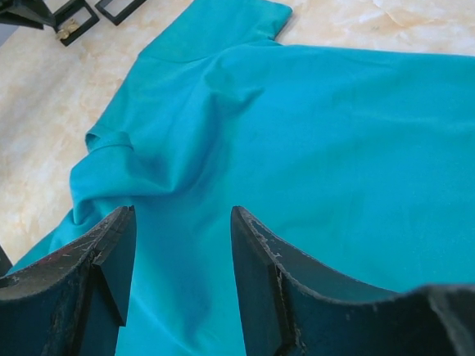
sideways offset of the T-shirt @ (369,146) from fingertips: right by 16.0cm
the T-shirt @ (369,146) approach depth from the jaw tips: 12.9cm
